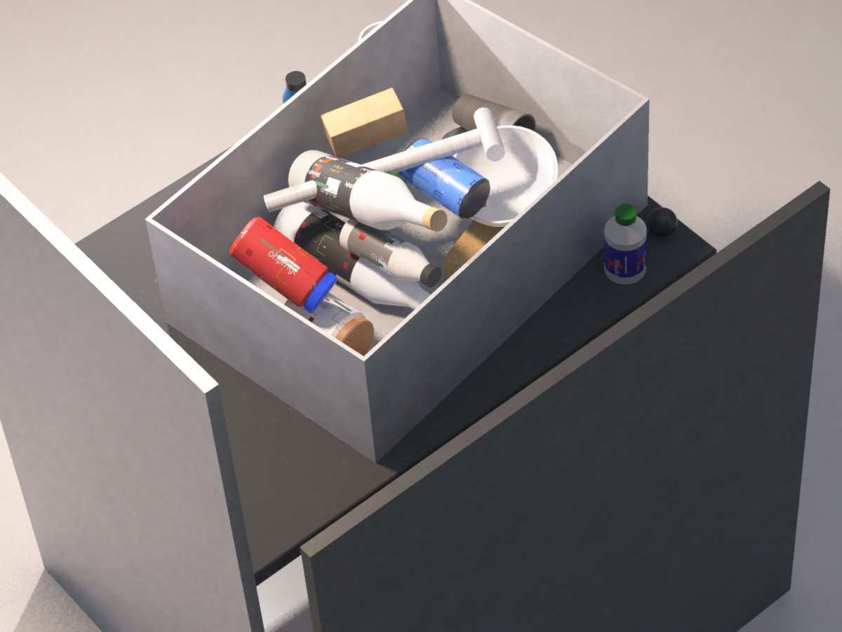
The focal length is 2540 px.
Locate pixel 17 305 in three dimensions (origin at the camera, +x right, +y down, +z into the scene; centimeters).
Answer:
(-54.9, -1.4, 345.5)

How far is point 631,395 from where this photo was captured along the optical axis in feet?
10.905

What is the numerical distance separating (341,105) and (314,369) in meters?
0.484

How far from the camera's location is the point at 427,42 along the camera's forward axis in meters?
3.796

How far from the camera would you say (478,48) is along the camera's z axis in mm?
3751

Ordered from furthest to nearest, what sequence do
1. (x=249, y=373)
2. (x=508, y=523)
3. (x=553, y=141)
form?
(x=553, y=141), (x=249, y=373), (x=508, y=523)

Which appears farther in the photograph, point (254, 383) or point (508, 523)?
point (254, 383)

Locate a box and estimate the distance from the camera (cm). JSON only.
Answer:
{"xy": [365, 123], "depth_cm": 357.9}

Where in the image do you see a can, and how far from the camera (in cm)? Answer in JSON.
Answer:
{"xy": [449, 183], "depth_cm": 353.6}

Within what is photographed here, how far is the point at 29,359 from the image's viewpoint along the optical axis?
11.659ft

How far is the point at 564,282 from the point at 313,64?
1415 mm

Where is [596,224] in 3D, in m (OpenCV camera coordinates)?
(0.250, -0.130, 3.617)

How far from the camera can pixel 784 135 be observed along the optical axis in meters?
4.720

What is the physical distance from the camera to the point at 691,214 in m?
4.607

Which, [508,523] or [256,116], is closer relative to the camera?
[508,523]

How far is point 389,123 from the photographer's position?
3597 mm

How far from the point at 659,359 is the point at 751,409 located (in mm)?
323

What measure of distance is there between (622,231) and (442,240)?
0.941 ft

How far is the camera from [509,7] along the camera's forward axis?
498.3 cm
